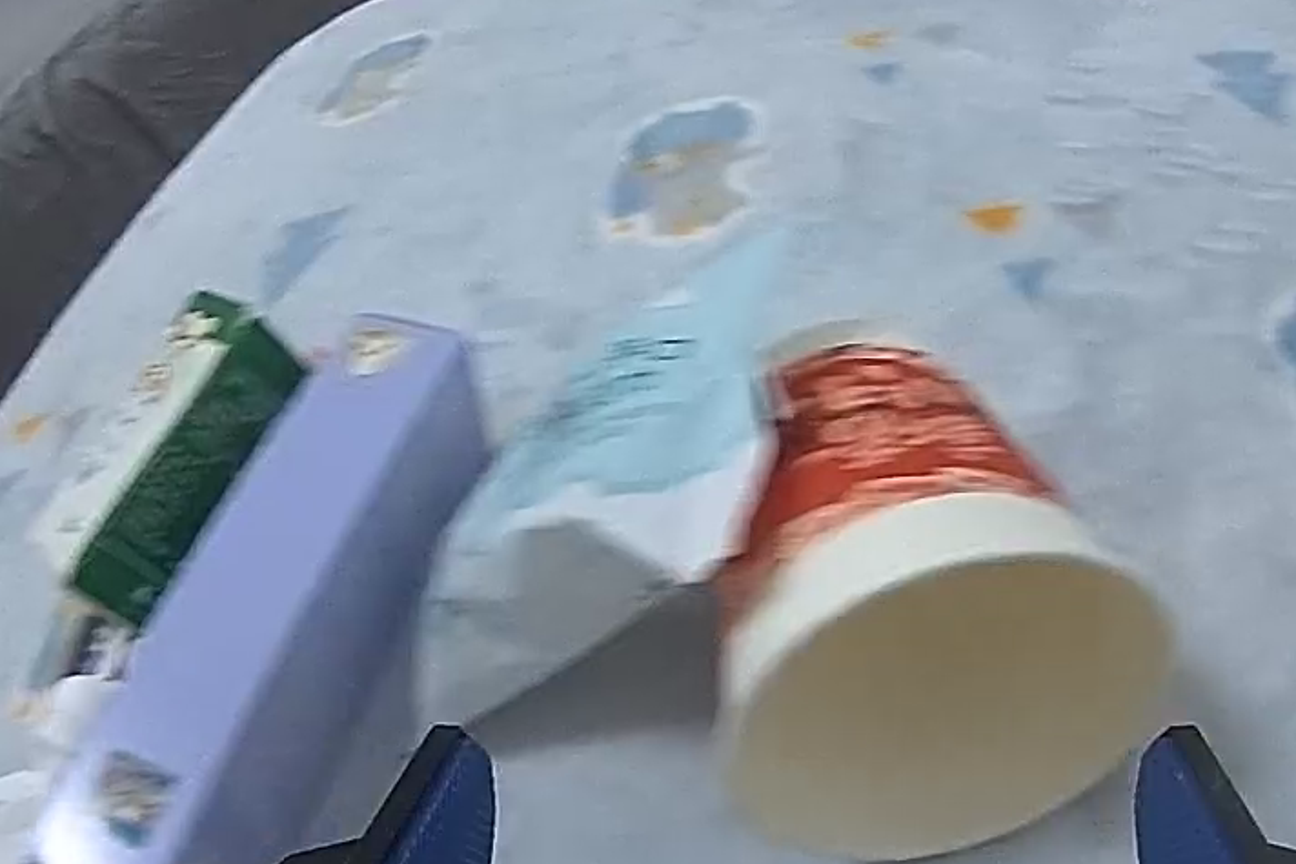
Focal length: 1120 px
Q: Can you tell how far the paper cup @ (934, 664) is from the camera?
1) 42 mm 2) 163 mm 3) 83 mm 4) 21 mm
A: 2) 163 mm
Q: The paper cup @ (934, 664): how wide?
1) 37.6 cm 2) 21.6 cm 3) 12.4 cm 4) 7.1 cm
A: 4) 7.1 cm
